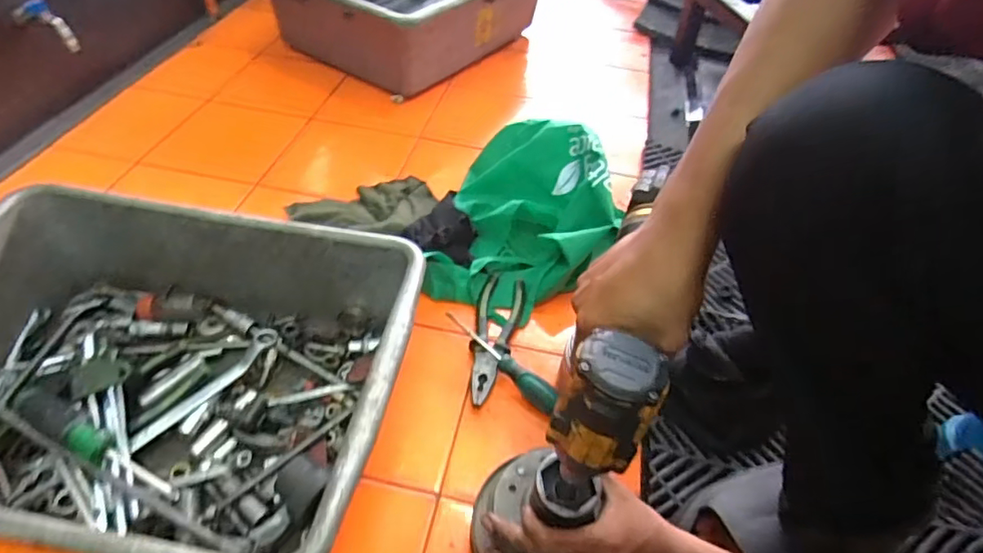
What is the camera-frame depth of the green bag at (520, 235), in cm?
77.9
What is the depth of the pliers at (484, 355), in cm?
67.9
